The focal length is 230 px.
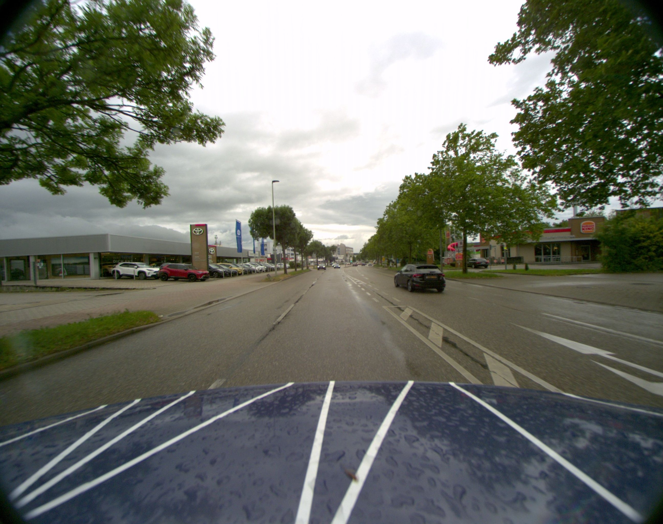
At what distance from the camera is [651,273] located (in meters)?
15.9

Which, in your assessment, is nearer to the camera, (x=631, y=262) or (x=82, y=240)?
(x=631, y=262)

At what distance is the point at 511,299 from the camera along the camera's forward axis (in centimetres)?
996

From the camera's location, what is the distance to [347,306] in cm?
898

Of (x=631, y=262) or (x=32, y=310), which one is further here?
(x=631, y=262)

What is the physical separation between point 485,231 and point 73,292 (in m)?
28.6

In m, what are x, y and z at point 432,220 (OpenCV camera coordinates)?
(8.04, -3.56, 18.75)

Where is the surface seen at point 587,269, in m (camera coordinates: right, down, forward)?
(20.97, 0.41, 19.16)

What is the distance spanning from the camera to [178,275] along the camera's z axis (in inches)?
799

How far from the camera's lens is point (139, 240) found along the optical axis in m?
22.9

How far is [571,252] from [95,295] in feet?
180

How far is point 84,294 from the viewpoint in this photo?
551 inches

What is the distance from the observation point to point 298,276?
2963 centimetres

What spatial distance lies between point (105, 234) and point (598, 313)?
3110 cm

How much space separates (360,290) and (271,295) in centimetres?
524

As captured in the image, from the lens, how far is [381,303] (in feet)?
30.5

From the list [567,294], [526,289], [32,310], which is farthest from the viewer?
[526,289]

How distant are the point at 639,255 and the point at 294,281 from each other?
2623cm

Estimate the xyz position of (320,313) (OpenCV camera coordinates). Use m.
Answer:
(-0.41, 1.64, 7.78)

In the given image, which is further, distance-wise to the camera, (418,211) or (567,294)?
(418,211)

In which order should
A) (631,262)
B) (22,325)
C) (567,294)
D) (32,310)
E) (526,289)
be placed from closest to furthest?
(22,325) < (32,310) < (567,294) < (526,289) < (631,262)

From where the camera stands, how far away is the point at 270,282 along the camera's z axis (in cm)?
2076

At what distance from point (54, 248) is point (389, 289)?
95.3 feet
